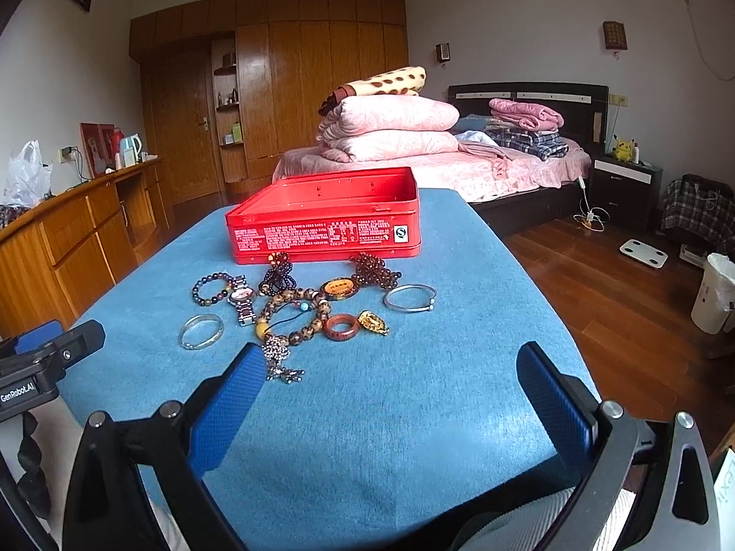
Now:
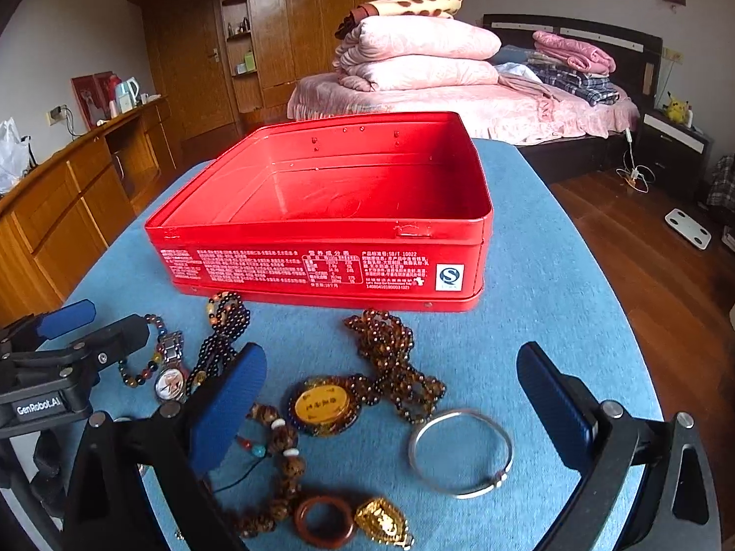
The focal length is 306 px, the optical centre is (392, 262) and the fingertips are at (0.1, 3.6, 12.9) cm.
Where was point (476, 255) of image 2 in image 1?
[413, 219]
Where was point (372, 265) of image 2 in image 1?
[362, 229]
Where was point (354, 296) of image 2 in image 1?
[353, 249]
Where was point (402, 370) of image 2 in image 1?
[379, 269]
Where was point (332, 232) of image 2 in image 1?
[344, 210]
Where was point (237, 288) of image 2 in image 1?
[284, 251]
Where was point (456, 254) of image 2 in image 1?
[403, 219]
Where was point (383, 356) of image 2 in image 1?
[369, 265]
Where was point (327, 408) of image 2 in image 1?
[342, 286]
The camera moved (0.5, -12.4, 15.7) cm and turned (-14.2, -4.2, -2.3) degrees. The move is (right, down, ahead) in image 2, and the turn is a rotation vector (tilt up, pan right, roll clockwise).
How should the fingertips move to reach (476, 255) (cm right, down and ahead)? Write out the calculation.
Match in image 1: (413, 219)
Lens distortion: small
Without the rotation = (413, 219) rotated by (14.2, 4.2, 2.3) degrees = (442, 138)
Parallax in y = 138 − 255 = -117 px
Pixels from centre = 138 − 262 = -124 px
Depth = (focal length × move down − pixels from centre × move ahead) ÷ parallax = (306 × (-12.4) − (-124) × 15.7) ÷ (-117) = (-3794.4 − (-1946.8)) ÷ (-117) = -1847.6 ÷ (-117) = 15.8 cm
Right of the camera = (x − centre x) × depth ÷ focal length = (476 − 392) × 15.8 ÷ 306 = 4.3 cm
Down from the camera = (y − centre y) × depth ÷ focal length = (255 − 262) × 15.8 ÷ 306 = -0.4 cm
Offset = (right, down, depth) − fingertips = (4.3, -0.4, 15.8) − (0.1, 3.6, 12.9) = (4.2, -4.0, 2.9) cm
Between the fingers? no
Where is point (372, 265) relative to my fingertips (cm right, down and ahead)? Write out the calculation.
Match in image 1: (362, 229)
Lens distortion: small
Without the rotation = (362, 229) rotated by (14.2, 4.2, 2.3) degrees = (387, 148)
Parallax in y = 148 − 265 = -117 px
Pixels from centre = 148 − 262 = -114 px
Depth = (focal length × move down − pixels from centre × move ahead) ÷ parallax = (306 × (-12.4) − (-114) × 15.7) ÷ (-117) = (-3794.4 − (-1789.8)) ÷ (-117) = -2004.6 ÷ (-117) = 17.1 cm
Right of the camera = (x − centre x) × depth ÷ focal length = (372 − 392) × 17.1 ÷ 306 = -1.1 cm
Down from the camera = (y − centre y) × depth ÷ focal length = (265 − 262) × 17.1 ÷ 306 = 0.2 cm
Offset = (right, down, depth) − fingertips = (-1.1, 0.2, 17.1) − (0.1, 3.6, 12.9) = (-1.2, -3.4, 4.2) cm
Between the fingers? no
